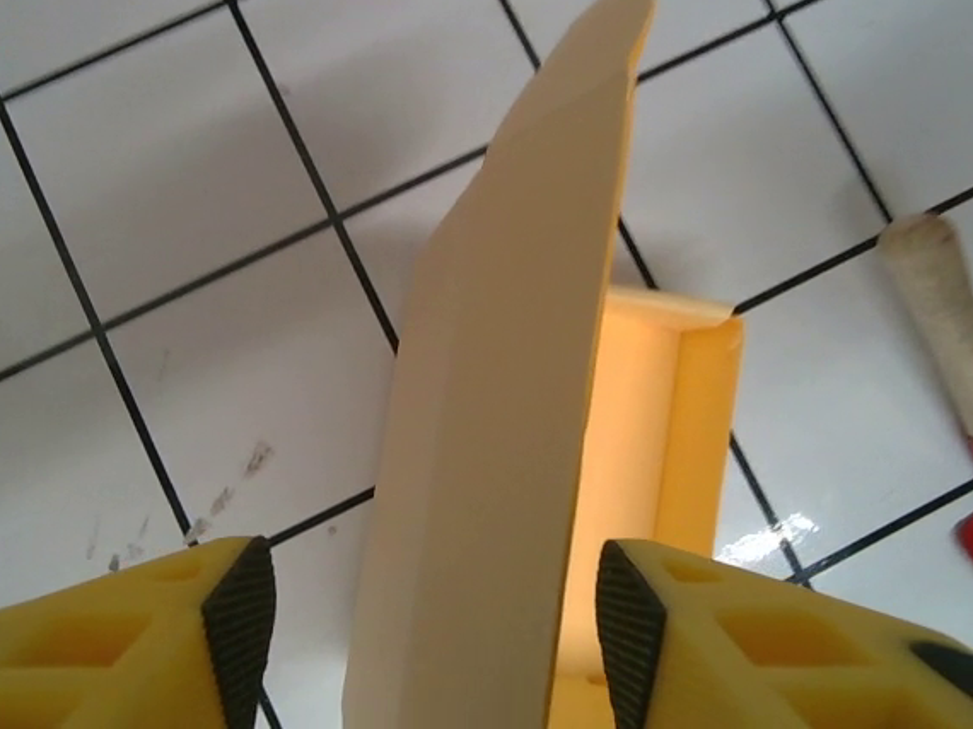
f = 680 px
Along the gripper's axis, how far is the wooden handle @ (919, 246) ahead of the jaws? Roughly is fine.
About 14 cm, forward only.
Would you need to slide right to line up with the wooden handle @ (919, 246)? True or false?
true
